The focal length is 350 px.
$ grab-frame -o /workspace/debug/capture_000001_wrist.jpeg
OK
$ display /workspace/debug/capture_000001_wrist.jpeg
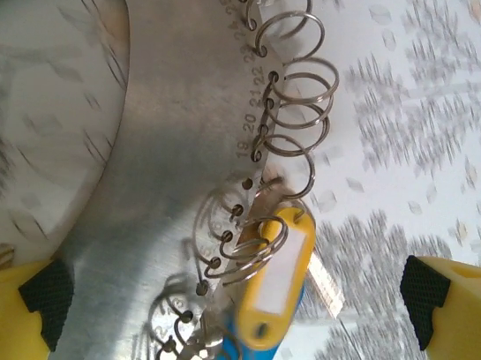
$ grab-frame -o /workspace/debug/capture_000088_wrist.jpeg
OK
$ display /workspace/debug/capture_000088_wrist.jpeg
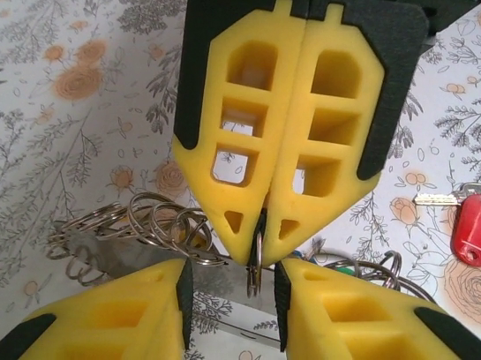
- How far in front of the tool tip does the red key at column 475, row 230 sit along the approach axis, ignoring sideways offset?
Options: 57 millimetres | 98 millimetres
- 98 millimetres
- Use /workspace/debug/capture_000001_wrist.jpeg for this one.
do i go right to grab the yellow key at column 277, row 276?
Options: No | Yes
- Yes
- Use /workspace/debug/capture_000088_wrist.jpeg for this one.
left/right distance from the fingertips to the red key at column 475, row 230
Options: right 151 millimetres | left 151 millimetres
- right 151 millimetres
